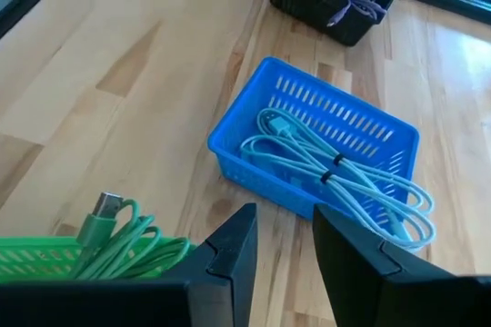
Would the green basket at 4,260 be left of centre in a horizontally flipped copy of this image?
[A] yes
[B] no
[B]

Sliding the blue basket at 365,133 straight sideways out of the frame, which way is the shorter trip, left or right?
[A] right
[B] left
[A]

